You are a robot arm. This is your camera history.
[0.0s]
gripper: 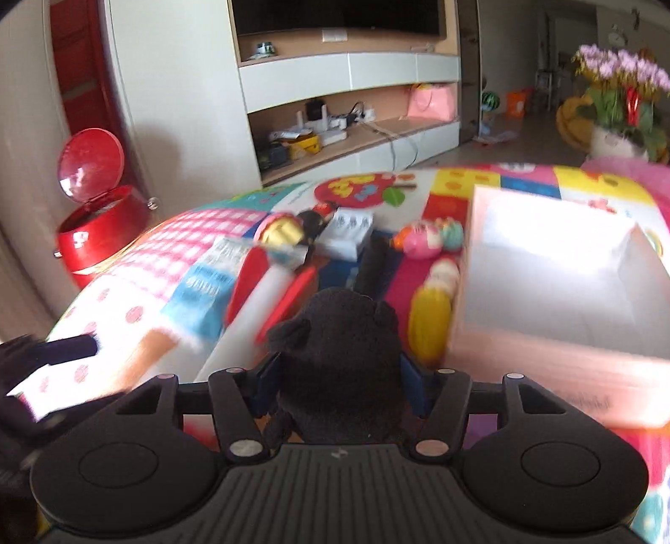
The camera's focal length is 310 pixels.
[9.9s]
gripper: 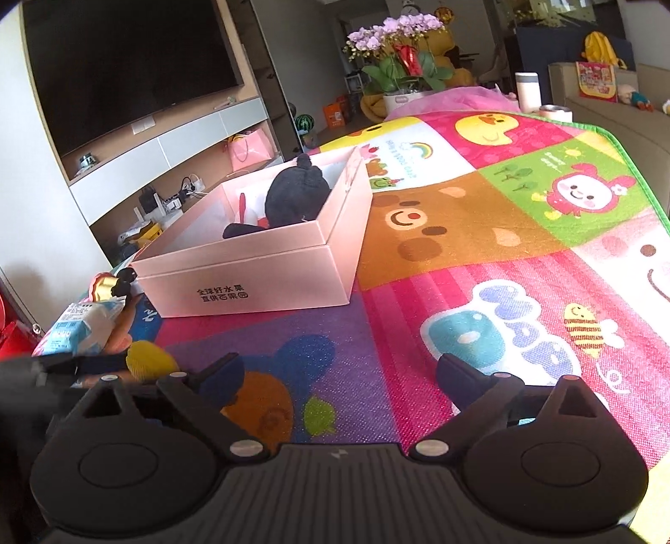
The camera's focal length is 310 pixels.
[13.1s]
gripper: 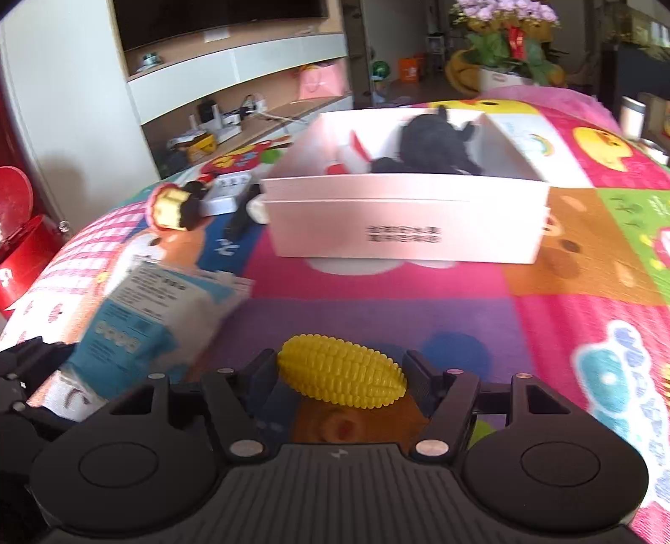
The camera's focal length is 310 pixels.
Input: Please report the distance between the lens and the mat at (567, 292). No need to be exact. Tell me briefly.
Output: 18 cm from the camera.
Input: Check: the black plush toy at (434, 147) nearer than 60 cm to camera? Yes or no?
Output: yes
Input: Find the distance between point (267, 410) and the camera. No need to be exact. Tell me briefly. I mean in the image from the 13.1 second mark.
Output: 15 cm or so.
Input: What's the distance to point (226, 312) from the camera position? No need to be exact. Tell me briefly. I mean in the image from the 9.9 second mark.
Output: 26 cm.
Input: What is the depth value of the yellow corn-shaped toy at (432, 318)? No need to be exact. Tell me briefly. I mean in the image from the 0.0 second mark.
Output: Around 22 cm.
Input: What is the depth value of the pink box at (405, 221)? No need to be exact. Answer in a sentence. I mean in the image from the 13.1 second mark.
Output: I'd say 21 cm.
